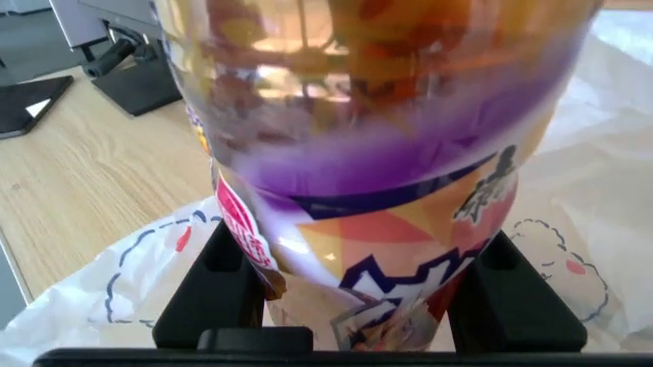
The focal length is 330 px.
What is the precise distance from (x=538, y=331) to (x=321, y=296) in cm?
4.4

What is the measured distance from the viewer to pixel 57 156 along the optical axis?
0.396 metres

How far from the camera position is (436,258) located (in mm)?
65

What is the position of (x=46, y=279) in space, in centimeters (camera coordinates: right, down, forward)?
(-20.9, 7.3, 24.9)

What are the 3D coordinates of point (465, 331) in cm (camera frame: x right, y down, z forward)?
(3.6, 3.8, 8.5)

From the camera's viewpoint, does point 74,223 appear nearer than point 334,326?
No

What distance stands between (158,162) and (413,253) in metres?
0.352

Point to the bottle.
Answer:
(388,153)

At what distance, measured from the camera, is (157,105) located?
0.461 metres

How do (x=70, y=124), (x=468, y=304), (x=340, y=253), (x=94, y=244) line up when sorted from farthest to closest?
(x=70, y=124) > (x=94, y=244) > (x=468, y=304) > (x=340, y=253)

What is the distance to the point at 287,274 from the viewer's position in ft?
0.236

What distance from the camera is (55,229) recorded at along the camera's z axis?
0.292 metres

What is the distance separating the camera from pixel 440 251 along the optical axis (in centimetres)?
6.5

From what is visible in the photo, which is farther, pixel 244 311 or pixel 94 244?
pixel 94 244

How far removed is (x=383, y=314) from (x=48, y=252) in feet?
1.021

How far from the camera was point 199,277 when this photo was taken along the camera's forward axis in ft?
0.263

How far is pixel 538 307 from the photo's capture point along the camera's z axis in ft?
0.234

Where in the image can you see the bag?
[571,245]

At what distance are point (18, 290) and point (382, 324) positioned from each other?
29.6 cm
